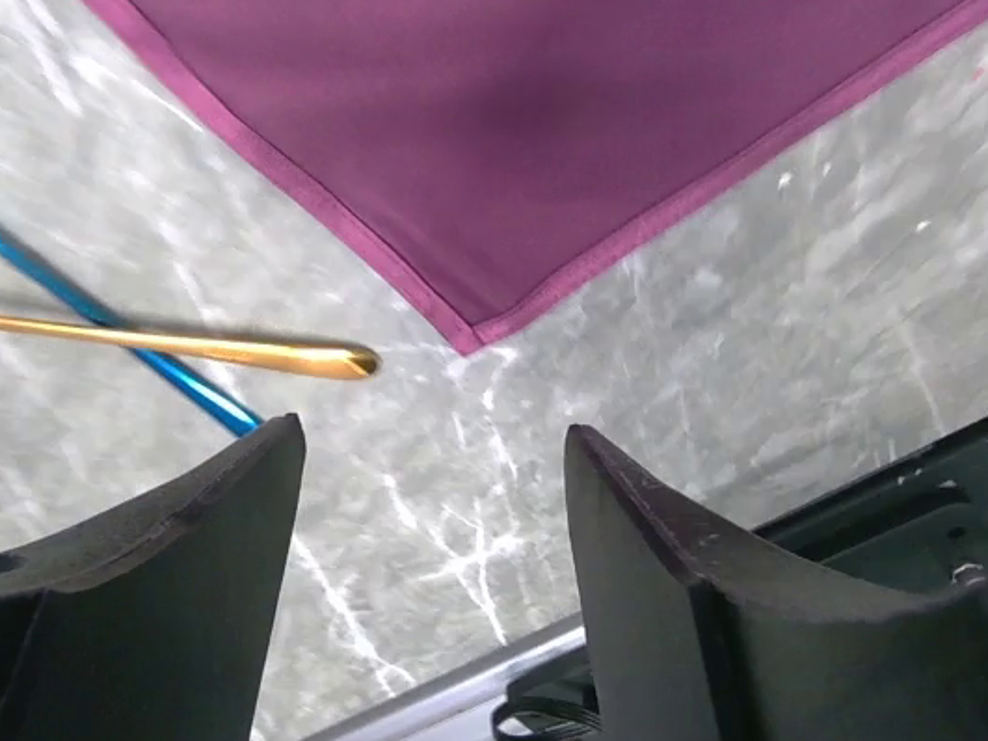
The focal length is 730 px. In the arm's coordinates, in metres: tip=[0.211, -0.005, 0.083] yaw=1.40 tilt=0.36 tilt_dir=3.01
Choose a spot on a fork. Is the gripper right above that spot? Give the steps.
Fork: at (45, 282)
Going straight down, the gripper lands at: (448, 281)
Error right in the picture ≈ -0.121 m
Error up in the picture ≈ -0.001 m
Picture right, in the arm's axes = (cos(yaw), sin(yaw)) = (cos(1.40), sin(1.40)) = (0.170, 0.985)
Picture up, in the arm's axes = (-sin(yaw), cos(yaw)) = (-0.985, 0.170)
Move = error right * picture right + error up * picture up = -0.121 * (0.170, 0.985) + (-0.001) * (-0.985, 0.170) = (-0.020, -0.119) m
Target = tip + move = (0.211, -0.005) + (-0.020, -0.119) = (0.191, -0.124) m
Distance to move = sqrt((-0.020)^2 + (-0.119)^2) = 0.121 m
Lined up (within 0.02 m)? 0.121 >= 0.02, so no
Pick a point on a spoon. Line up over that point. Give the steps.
Spoon: at (129, 341)
Going straight down, the gripper lands at: (448, 281)
Error right in the picture ≈ -0.098 m
Error up in the picture ≈ -0.020 m
Picture right, in the arm's axes = (cos(yaw), sin(yaw)) = (cos(1.40), sin(1.40)) = (0.170, 0.985)
Picture up, in the arm's axes = (-sin(yaw), cos(yaw)) = (-0.985, 0.170)
Move = error right * picture right + error up * picture up = -0.098 * (0.170, 0.985) + (-0.020) * (-0.985, 0.170) = (0.003, -0.100) m
Target = tip + move = (0.211, -0.005) + (0.003, -0.100) = (0.214, -0.105) m
Distance to move = sqrt(0.003^2 + (-0.100)^2) = 0.100 m
Lined up already (within 0.02 m)? 0.100 >= 0.02, so no
